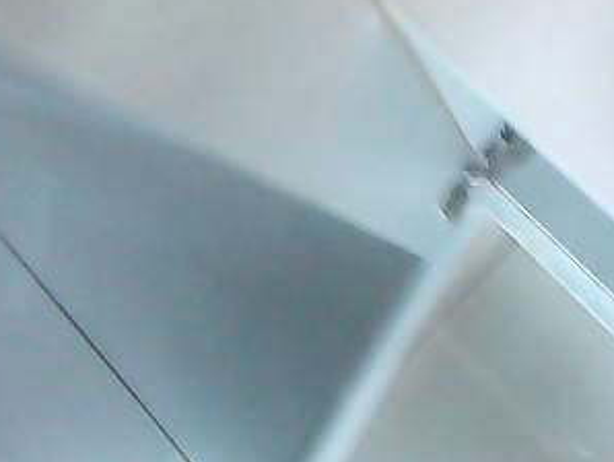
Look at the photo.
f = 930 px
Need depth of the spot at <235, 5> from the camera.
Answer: approx. 26.1 cm
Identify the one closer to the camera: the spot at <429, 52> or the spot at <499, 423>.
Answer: the spot at <429, 52>
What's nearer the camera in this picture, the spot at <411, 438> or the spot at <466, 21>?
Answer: the spot at <466, 21>
